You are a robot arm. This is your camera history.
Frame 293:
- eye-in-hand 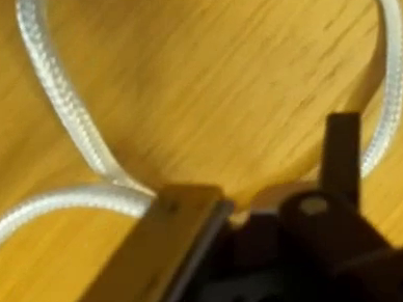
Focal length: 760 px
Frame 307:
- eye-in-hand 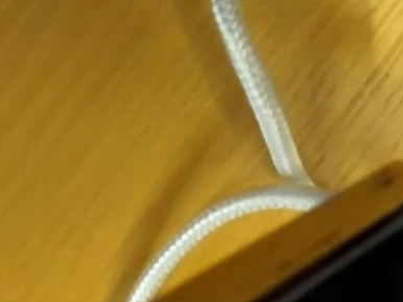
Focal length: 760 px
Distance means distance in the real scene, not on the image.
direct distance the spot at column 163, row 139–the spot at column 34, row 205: 1.4 inches.
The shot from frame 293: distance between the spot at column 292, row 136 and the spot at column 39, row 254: 3.1 inches.
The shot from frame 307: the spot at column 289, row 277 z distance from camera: 4.0 inches.
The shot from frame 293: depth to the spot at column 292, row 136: 9.1 inches.
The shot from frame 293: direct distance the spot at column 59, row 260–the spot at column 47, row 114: 1.8 inches.
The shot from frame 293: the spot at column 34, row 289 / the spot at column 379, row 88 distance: 4.5 inches.
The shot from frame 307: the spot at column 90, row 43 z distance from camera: 7.5 inches.
